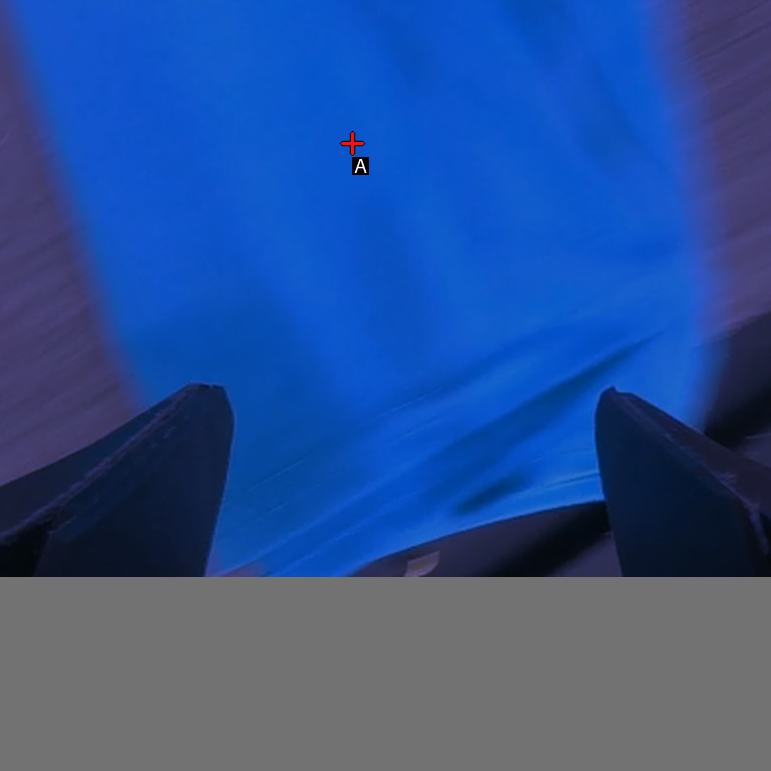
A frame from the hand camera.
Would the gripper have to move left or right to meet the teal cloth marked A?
left
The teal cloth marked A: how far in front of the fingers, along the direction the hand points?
roughly 93 mm
